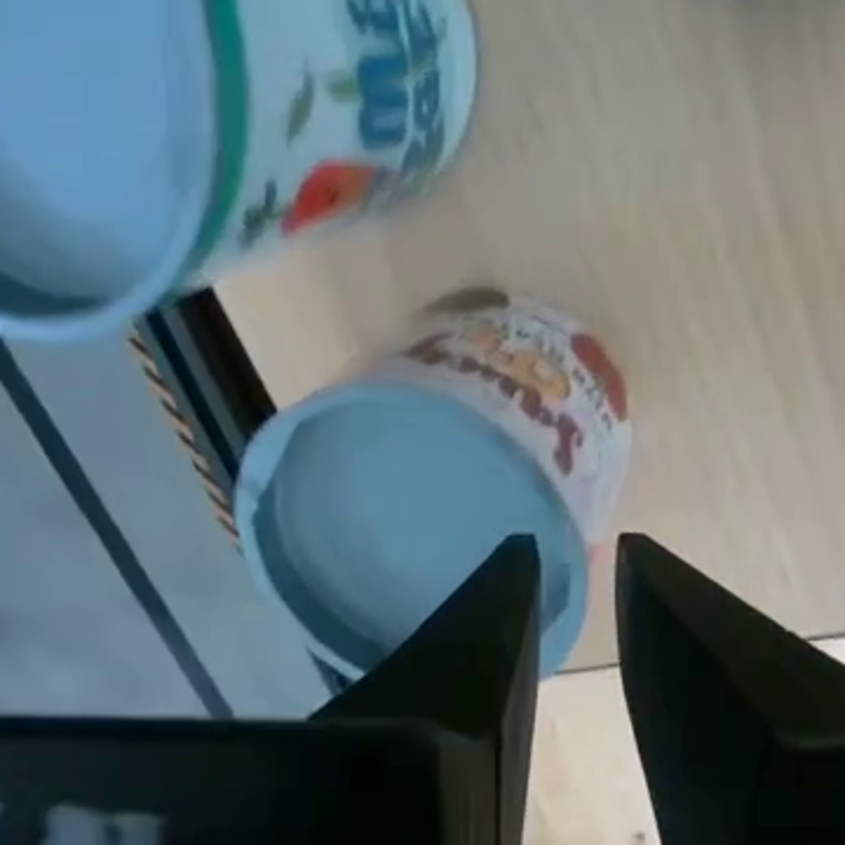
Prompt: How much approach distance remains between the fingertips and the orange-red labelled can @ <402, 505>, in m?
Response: 0.027m

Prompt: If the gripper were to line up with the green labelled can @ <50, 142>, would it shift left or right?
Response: Left

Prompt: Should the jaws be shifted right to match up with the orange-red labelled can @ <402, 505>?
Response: No

